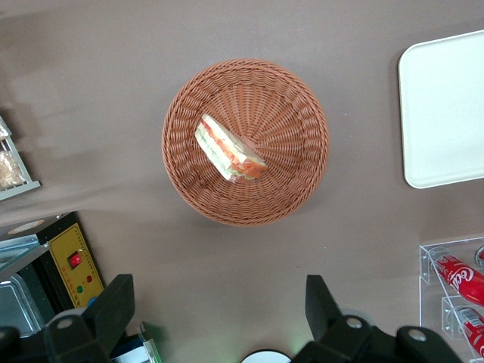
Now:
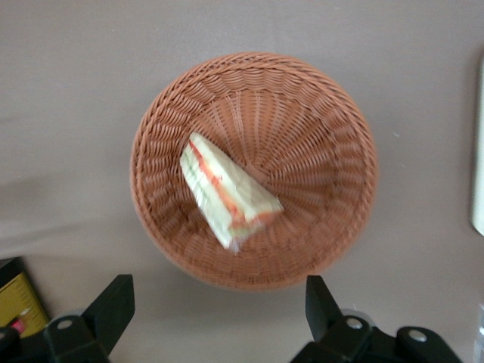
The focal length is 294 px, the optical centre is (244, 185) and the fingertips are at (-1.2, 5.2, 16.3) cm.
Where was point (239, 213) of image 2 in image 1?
[236, 158]
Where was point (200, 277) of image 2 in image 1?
[209, 215]
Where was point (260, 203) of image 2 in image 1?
[250, 157]
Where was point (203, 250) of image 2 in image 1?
[212, 199]
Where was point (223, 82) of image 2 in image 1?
[224, 78]
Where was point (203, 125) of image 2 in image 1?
[211, 109]
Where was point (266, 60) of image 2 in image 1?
[252, 63]
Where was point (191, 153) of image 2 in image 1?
[203, 127]
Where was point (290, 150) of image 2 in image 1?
[271, 125]
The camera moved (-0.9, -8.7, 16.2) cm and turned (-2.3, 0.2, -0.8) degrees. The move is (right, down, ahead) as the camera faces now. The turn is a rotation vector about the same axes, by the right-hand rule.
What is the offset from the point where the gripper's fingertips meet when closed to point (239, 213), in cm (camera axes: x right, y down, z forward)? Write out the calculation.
In image 1: (236, 158)
Lens distortion: small
Without the rotation = (236, 158) rotated by (2.3, -0.2, 0.8) degrees = (235, 146)
Disparity in y = 146 − 213 = -67 px
Pixels from centre = 146 − 185 = -39 px
Depth = (focal length × move down − pixels from centre × move ahead) / disparity = (294 × (-8.7) − (-39) × 16.2) / (-67) = (-2557.8 − (-631.8)) / (-67) = -1926 / (-67) = 28.7 cm
Right of the camera = (x − centre x) × depth / focal length = (239 − 244) × 28.7 / 294 = -0.5 cm
Down from the camera = (y − centre y) × depth / focal length = (213 − 185) × 28.7 / 294 = 2.7 cm
Offset = (right, down, depth) − fingertips = (-0.5, 2.7, 28.7) − (-1.2, 5.2, 16.3) = (0.7, -2.5, 12.4) cm
Between the fingers? no
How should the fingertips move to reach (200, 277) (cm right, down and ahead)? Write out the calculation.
In image 1: (209, 215)
Lens distortion: small
Without the rotation = (209, 215) rotated by (2.3, -0.2, 0.8) degrees = (208, 203)
Disparity in y = 203 − 277 = -74 px
Pixels from centre = 203 − 185 = 18 px
Depth = (focal length × move down − pixels from centre × move ahead) / disparity = (294 × (-8.7) − 18 × 16.2) / (-74) = (-2557.8 − 291.6) / (-74) = -2849.4 / (-74) = 38.5 cm
Right of the camera = (x − centre x) × depth / focal length = (200 − 244) × 38.5 / 294 = -5.8 cm
Down from the camera = (y − centre y) × depth / focal length = (277 − 185) × 38.5 / 294 = 12.0 cm
Offset = (right, down, depth) − fingertips = (-5.8, 12.0, 38.5) − (-1.2, 5.2, 16.3) = (-4.6, 6.8, 22.2) cm
Between the fingers? no
